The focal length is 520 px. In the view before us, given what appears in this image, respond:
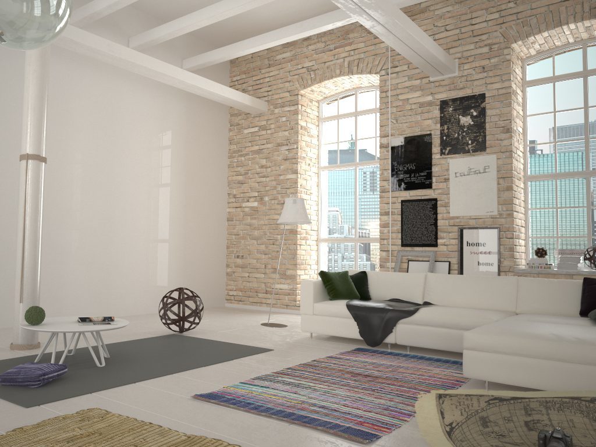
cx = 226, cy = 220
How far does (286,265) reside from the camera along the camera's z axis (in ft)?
28.7

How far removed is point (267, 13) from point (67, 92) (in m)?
3.39

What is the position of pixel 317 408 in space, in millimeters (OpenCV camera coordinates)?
(571, 1179, 3254)

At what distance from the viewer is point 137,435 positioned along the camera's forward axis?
2.71 meters

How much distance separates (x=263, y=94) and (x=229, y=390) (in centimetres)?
664

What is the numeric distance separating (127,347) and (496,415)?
11.2ft

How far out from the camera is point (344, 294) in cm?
601

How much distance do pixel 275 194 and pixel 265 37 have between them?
261cm

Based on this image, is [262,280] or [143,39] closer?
[143,39]

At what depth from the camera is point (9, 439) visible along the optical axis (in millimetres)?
2628

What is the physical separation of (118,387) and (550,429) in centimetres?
267

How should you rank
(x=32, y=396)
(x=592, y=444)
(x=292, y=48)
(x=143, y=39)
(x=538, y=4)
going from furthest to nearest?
(x=292, y=48) > (x=143, y=39) > (x=538, y=4) > (x=32, y=396) > (x=592, y=444)

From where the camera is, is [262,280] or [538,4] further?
[262,280]

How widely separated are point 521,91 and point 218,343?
17.7 ft

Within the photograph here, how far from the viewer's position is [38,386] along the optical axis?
3608 mm

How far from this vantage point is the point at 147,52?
8.30 metres

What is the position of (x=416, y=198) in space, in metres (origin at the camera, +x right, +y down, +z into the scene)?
(2.70, -0.31, 7.37)

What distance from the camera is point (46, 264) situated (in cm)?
686

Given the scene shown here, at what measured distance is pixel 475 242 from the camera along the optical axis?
6822 mm

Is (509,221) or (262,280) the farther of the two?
(262,280)

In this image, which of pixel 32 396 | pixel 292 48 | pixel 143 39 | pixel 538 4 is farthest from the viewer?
pixel 292 48

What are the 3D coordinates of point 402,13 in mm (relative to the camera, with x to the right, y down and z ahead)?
(1936, -2285, 5707)

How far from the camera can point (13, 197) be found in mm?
6541
